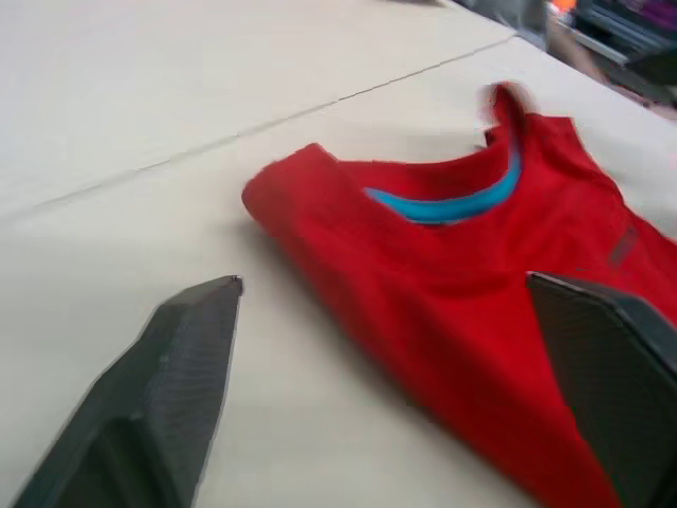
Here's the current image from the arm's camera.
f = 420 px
Which of pixel column 368, row 409 and pixel column 532, row 212 is the camera farther from?

pixel column 532, row 212

How far away does pixel column 195, row 360 sit from the point where this was shot? In m, please. Leave out the unit.

0.068

Depth of pixel column 396, row 234 from the viewer? In m, please. Leave out the unit.

0.138

